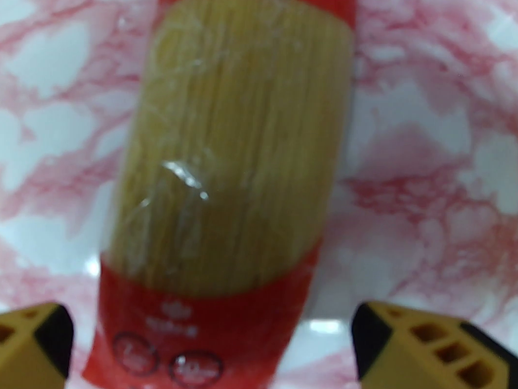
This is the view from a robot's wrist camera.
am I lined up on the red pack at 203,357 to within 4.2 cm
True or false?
True.
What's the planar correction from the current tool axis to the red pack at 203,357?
It's 0.6 cm to the left and 2.6 cm down.
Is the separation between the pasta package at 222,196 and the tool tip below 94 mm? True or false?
True.
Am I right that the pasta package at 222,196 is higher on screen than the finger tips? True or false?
True.
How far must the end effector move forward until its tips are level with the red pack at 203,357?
About 0.6 cm along the axis.
